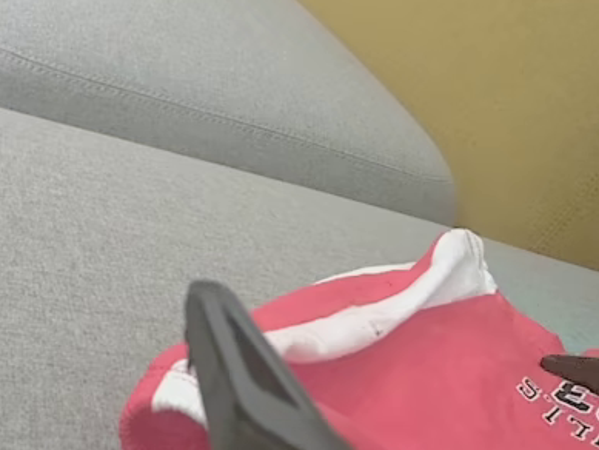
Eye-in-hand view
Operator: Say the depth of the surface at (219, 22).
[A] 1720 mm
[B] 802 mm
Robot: [B] 802 mm
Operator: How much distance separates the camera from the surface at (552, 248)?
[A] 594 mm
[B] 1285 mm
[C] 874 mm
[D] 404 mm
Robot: [C] 874 mm
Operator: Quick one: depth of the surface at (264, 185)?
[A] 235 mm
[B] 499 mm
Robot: [B] 499 mm
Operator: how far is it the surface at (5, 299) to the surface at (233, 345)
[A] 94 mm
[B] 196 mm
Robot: [B] 196 mm
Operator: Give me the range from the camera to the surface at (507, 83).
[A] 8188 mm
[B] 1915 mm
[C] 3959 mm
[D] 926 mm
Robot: [D] 926 mm
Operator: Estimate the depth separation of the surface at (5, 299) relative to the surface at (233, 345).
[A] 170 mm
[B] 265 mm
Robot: [A] 170 mm
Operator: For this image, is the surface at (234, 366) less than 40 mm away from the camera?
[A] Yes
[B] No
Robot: [B] No
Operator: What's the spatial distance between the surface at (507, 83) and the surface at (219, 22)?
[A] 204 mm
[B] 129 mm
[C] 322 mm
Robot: [C] 322 mm
